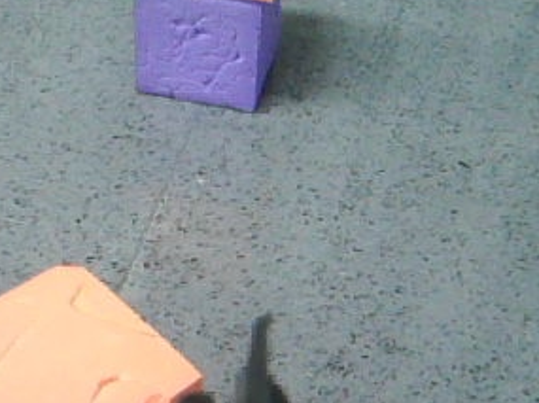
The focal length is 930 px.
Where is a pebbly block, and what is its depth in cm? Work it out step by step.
Position in the image: (207, 44)
Endpoints: (137, 34), (273, 58)
Span in the image = sqrt((273 - 137)**2 + (58 - 34)**2) = 138 px
True span ~ 6.5 cm
Depth = focal length * true span / span in the image = 930 * 6.5 / 138 = 43.8 cm
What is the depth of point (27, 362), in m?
0.249
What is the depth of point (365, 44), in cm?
49.1
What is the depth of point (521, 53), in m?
0.489
